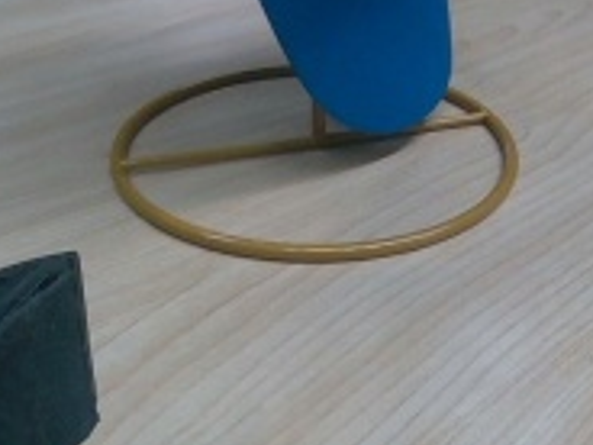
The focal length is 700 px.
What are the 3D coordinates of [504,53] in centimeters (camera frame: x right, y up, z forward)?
(11.3, 9.1, 37.4)

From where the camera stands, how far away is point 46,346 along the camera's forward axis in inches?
3.22

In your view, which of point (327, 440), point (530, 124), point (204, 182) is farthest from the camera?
point (530, 124)

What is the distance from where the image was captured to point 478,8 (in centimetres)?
44.0

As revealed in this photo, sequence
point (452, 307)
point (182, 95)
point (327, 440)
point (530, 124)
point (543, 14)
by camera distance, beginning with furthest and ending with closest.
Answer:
1. point (543, 14)
2. point (182, 95)
3. point (530, 124)
4. point (452, 307)
5. point (327, 440)

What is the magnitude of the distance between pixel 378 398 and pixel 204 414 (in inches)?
1.67

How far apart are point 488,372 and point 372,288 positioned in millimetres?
45

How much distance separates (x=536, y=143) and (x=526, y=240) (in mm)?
74

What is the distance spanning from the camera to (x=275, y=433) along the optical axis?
16.2cm

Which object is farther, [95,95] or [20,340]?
[95,95]

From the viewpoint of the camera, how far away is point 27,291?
0.08 meters

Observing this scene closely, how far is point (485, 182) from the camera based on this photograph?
10.12 inches

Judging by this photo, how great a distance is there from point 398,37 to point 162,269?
118 mm

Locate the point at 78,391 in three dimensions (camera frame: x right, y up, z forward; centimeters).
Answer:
(-2.7, -2.1, 8.8)

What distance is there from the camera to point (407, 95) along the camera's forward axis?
0.26 m

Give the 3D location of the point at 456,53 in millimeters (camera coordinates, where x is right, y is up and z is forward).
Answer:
(86, 91, 374)

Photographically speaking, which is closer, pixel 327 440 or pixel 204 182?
pixel 327 440

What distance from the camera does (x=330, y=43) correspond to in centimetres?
24.4

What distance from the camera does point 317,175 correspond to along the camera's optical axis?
0.26 metres

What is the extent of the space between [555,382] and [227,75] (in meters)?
0.22

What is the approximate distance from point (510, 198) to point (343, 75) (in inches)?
2.94

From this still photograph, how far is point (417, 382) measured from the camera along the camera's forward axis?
17.4cm

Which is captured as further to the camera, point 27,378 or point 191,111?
point 191,111
